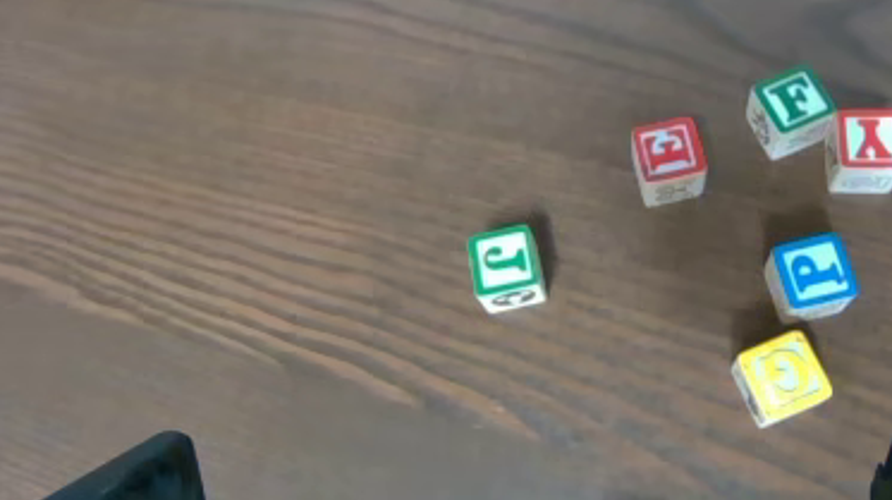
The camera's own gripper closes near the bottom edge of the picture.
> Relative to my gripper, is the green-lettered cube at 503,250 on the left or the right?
left
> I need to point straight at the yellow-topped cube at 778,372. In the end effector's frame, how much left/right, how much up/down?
right by 0.104 m / down by 0.134 m
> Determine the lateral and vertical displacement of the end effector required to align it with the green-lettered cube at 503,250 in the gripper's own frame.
left by 0.013 m / down by 0.106 m
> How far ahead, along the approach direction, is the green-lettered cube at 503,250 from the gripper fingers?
0.245 m
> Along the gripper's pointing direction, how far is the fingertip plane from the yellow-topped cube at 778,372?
0.191 m
